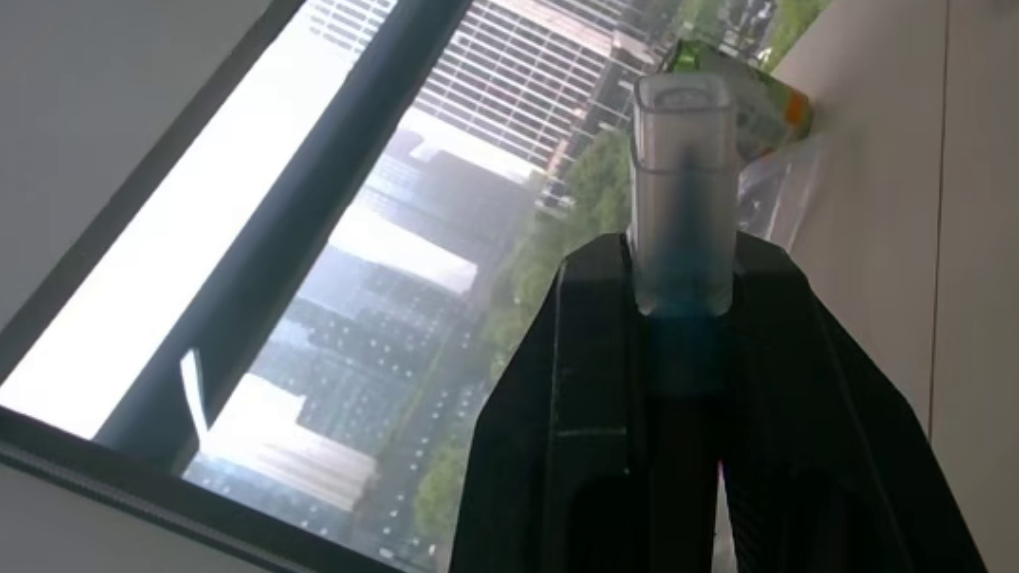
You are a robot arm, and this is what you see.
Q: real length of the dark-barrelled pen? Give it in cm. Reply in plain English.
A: Best guess, 2.5cm.
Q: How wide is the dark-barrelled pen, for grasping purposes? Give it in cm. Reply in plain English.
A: It's about 1.1cm across.
